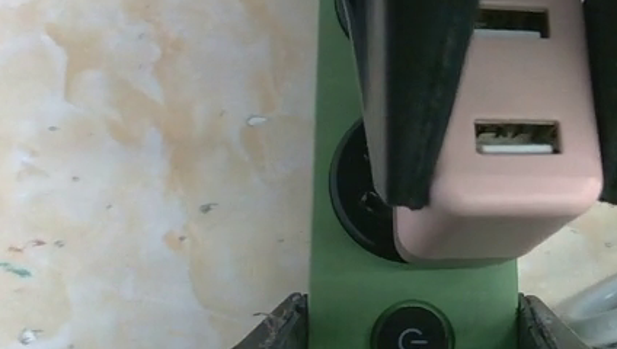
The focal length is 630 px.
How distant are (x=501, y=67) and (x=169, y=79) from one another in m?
0.13

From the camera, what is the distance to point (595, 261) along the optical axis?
0.17m

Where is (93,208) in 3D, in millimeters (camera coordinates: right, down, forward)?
(-59, 10, 188)

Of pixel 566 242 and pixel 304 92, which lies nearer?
pixel 566 242

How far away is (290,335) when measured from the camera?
117 mm

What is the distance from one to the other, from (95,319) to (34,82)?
77 mm

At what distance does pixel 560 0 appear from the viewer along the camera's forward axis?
0.295 feet

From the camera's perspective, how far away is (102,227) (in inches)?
7.30

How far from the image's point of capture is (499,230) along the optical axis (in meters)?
0.09

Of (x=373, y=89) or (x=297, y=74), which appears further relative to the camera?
(x=297, y=74)

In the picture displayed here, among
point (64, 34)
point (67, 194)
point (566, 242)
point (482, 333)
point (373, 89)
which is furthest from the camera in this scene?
point (64, 34)

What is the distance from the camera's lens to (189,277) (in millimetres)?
177

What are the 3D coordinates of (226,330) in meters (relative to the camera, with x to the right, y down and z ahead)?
(-0.021, 0.042, 0.170)

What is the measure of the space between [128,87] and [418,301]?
11.8cm

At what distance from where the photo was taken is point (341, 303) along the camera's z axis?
0.13 m

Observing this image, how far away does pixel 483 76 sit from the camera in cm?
8.6

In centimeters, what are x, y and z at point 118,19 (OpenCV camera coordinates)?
(-5.7, -4.7, 21.2)

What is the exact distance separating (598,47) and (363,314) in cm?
7.1

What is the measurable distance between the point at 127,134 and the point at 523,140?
138 mm

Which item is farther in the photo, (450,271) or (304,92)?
(304,92)

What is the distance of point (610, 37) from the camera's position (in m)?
0.08

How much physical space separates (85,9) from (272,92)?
2.61 inches

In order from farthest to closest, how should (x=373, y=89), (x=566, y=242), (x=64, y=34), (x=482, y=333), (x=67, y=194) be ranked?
(x=64, y=34), (x=67, y=194), (x=566, y=242), (x=482, y=333), (x=373, y=89)
